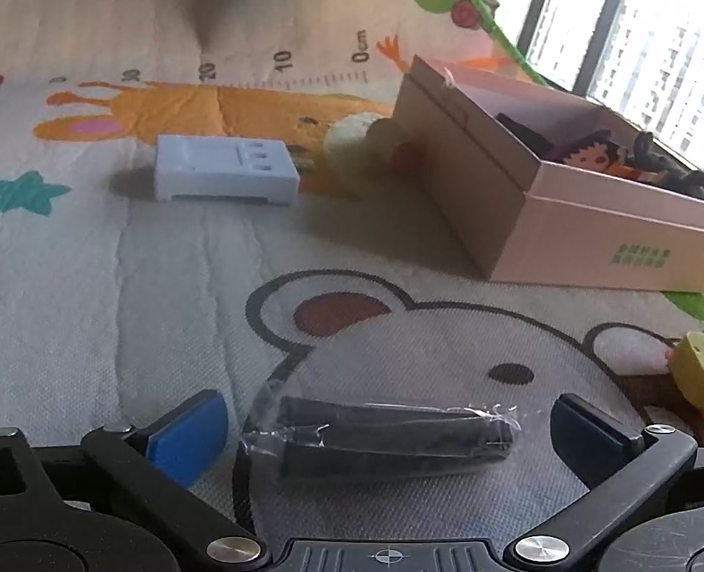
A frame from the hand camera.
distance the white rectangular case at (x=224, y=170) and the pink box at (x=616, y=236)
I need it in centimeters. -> ~21.1 centimeters
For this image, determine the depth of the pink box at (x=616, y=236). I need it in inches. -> ~10.2 inches
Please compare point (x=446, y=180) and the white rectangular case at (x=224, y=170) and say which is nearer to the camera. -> the white rectangular case at (x=224, y=170)
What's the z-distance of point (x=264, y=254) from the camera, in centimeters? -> ~23.8 centimeters
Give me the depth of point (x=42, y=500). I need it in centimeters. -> ~6.7 centimeters
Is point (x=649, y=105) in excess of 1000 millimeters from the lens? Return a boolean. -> true
